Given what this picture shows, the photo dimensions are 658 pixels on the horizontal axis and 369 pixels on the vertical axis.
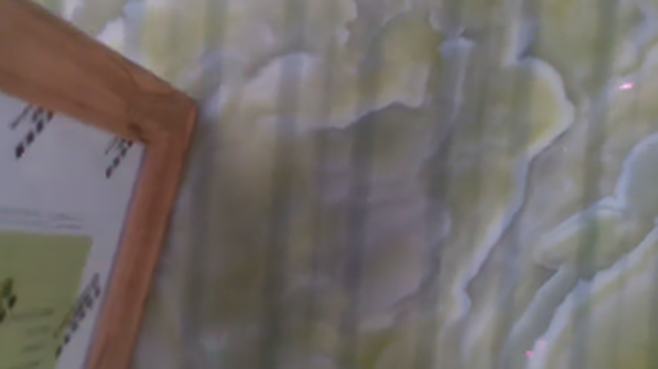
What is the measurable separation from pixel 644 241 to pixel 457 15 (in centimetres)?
15.2

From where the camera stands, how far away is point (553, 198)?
47.6 centimetres

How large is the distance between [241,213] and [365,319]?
0.083 m

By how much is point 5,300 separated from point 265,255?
15.8cm

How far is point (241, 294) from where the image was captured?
0.464m

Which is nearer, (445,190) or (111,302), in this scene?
(111,302)

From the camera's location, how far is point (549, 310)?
0.475 m

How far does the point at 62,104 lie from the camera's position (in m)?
0.332

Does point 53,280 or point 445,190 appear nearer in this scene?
point 53,280

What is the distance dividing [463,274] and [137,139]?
0.178 meters

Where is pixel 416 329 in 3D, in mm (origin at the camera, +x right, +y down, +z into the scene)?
(45, 74, 470)

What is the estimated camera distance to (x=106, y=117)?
0.371 metres

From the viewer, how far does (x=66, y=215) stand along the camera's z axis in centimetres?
36.6

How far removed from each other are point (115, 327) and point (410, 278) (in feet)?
0.489

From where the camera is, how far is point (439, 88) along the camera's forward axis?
1.554 ft

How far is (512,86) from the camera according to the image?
0.476m

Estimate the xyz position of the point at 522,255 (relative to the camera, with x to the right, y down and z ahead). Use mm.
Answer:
(100, 37, 475)

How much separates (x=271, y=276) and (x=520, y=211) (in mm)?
132

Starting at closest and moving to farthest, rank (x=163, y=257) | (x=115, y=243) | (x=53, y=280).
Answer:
(x=53, y=280), (x=115, y=243), (x=163, y=257)

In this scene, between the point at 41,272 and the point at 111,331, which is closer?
the point at 41,272

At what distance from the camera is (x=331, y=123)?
0.470 meters

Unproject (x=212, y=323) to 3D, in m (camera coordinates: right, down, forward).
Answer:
(-0.059, 0.070, 0.463)

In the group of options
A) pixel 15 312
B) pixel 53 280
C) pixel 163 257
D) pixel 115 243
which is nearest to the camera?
pixel 15 312
